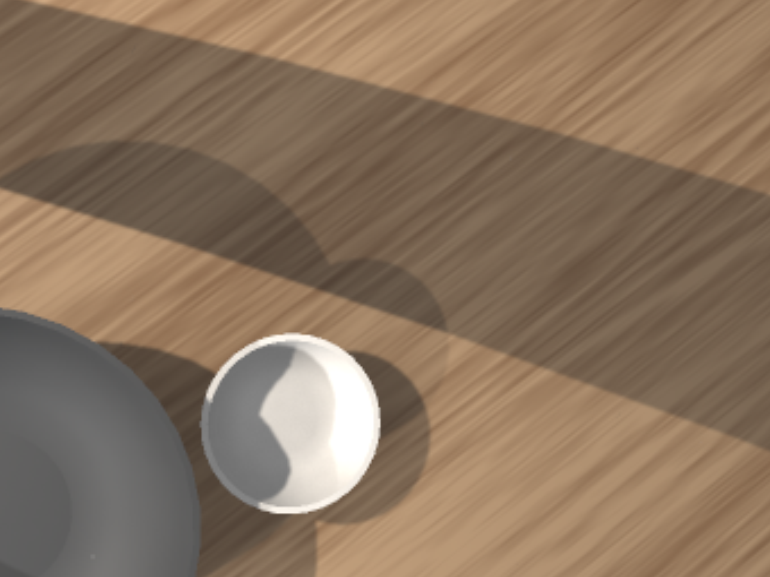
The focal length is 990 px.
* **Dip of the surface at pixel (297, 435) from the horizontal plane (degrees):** 0 deg
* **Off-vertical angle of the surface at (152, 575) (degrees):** 40 deg
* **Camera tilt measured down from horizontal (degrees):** 76 deg
